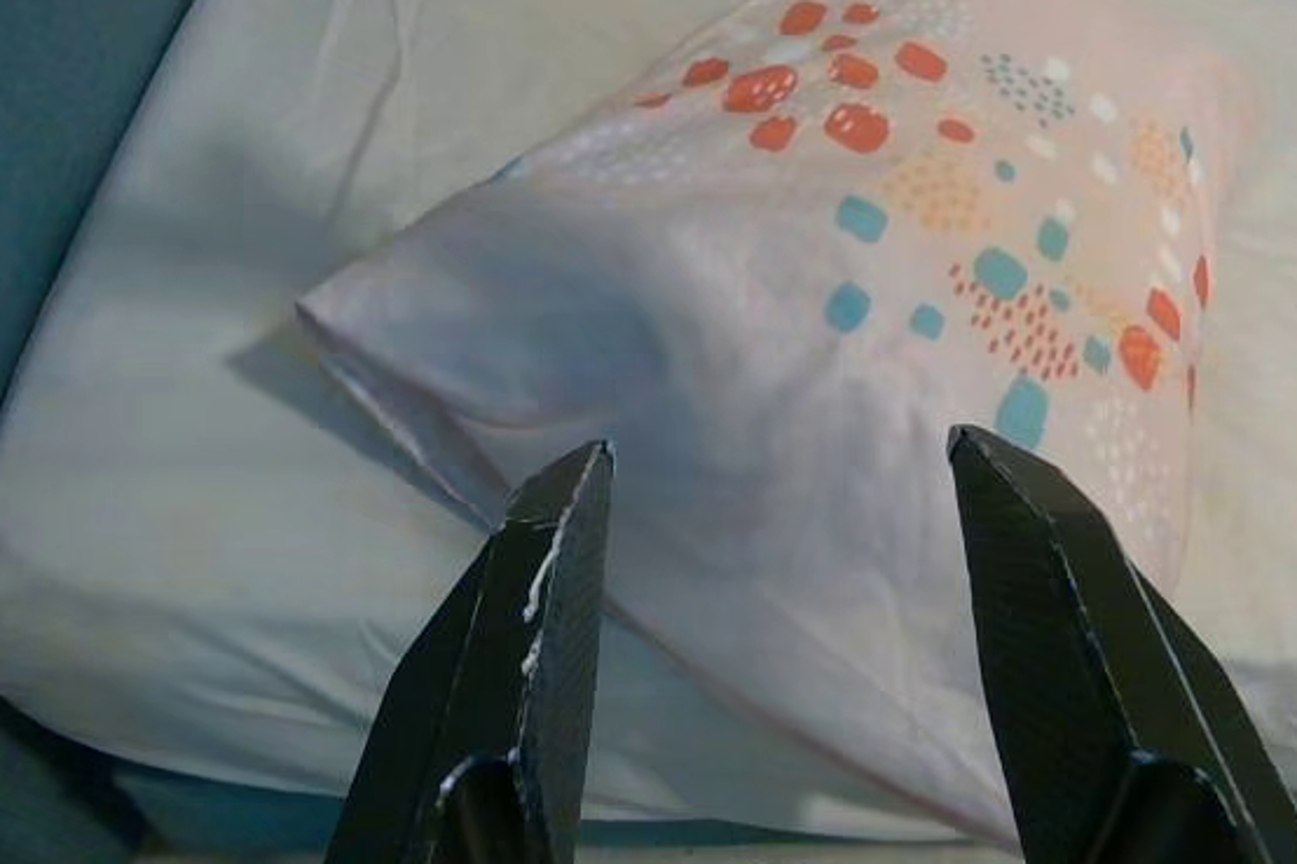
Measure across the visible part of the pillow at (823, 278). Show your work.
Actual size ~ 34.7 cm
Edge pixels: (585, 118), (1185, 521)
Size in pixels = sqrt((1185 - 585)**2 + (521 - 118)**2) = 723 px
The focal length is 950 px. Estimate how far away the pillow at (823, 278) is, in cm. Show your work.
Depth = focal length * actual size / size in pixels = 950 * 34.7 / 723 = 45.6 cm
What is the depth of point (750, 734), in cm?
42.3
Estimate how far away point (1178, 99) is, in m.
0.588
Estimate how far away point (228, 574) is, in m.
0.384
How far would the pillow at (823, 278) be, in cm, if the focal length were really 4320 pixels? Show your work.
Depth = focal length * actual size / size in pixels = 4320 * 34.7 / 723 = 207.3 cm
